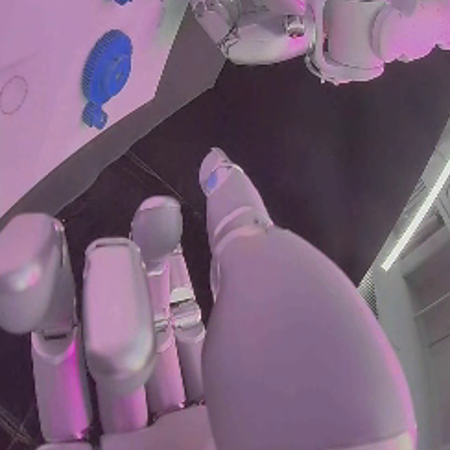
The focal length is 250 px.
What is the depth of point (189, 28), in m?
0.325
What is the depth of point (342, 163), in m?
1.042
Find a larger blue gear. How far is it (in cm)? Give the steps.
Pixel: (107, 71)
Opposite edges: (83, 117), (124, 34)
Size in pixels = sqrt((124 - 83)^2 + (117 - 34)^2) = 93 px
Actual size: about 7.6 cm
Distance from the camera = focal length * actual size / size in pixels = 250 * 7.6 / 93 = 20.4 cm
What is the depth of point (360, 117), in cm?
95.2
